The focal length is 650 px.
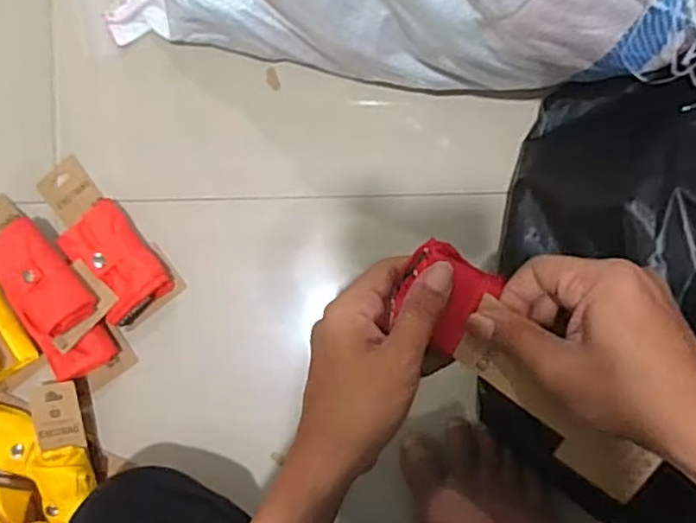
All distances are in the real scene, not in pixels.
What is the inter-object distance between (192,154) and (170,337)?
0.167 m

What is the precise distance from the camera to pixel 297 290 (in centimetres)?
57.8

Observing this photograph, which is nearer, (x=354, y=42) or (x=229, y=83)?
(x=354, y=42)

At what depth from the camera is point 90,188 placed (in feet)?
1.885

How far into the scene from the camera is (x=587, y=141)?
0.506 m

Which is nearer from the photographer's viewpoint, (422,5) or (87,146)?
(422,5)

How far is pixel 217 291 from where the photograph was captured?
22.90 inches

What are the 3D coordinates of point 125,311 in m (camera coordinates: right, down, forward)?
(-0.194, 0.043, 0.543)

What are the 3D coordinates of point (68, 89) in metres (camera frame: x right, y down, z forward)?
(-0.252, -0.155, 0.575)

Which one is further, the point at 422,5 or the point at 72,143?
the point at 72,143

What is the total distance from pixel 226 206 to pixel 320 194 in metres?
0.085

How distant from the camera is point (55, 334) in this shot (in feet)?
1.674

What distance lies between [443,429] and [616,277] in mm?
234

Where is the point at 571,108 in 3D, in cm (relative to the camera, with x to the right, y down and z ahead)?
(16.9, -11.6, 55.5)

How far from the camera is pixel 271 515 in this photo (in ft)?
1.177

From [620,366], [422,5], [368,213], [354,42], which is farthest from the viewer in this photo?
[368,213]

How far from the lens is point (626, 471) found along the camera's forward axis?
0.411 meters

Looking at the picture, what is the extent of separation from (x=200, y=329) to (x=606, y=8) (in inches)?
15.05

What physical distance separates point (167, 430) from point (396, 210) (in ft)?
0.926

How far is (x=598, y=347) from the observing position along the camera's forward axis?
0.358m

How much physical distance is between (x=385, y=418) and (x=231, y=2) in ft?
1.110

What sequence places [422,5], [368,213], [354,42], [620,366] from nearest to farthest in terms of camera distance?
1. [620,366]
2. [422,5]
3. [354,42]
4. [368,213]

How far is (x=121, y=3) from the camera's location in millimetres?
572
